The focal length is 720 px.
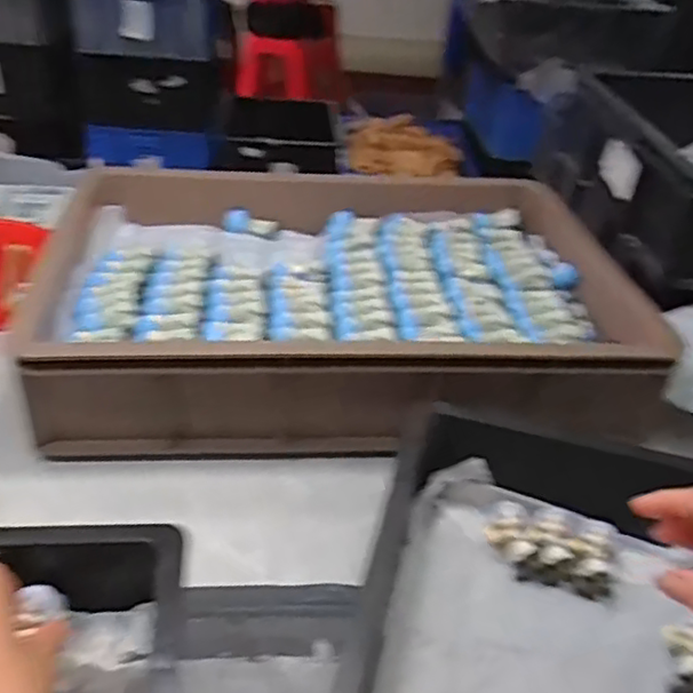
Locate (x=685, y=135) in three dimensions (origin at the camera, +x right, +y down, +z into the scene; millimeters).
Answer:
(462, -287, 1014)

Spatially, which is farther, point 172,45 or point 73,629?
point 172,45

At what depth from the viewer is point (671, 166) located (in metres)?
0.68

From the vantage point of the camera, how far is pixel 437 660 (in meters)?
0.47

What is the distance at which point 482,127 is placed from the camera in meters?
2.00

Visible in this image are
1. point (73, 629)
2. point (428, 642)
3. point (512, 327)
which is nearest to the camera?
point (73, 629)

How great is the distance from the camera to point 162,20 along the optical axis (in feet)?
6.22

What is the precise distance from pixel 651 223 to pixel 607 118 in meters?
0.16

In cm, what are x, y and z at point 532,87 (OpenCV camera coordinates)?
(44.2, -61.7, 176.0)

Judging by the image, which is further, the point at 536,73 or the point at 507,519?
the point at 536,73

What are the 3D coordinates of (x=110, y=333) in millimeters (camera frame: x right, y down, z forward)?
(-212, -12, 634)

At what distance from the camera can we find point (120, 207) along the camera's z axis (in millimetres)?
843

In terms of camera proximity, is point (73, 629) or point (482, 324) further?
point (482, 324)

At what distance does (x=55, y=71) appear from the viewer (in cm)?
198.8

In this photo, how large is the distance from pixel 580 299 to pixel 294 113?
1961 mm

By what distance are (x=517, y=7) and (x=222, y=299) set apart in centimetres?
138.6

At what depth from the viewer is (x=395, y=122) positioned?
214.0cm

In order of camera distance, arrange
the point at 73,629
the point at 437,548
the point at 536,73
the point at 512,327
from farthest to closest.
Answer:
the point at 536,73 → the point at 512,327 → the point at 437,548 → the point at 73,629

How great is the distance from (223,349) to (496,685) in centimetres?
33.0

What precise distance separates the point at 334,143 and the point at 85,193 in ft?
4.80

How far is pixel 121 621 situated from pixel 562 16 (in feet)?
5.45

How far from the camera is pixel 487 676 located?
0.46m

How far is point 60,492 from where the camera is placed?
565 millimetres
